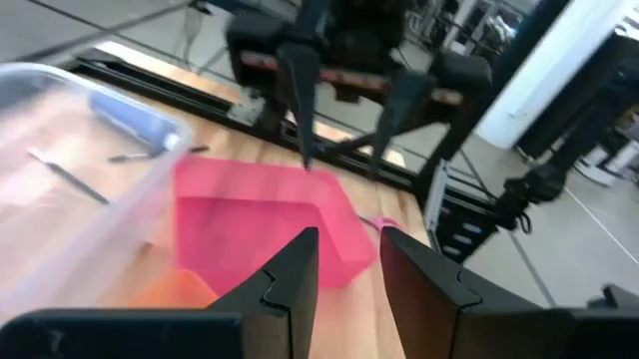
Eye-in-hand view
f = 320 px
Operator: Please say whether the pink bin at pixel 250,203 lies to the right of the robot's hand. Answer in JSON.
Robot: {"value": false}
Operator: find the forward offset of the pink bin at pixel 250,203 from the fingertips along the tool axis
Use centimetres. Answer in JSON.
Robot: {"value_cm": 37.1}
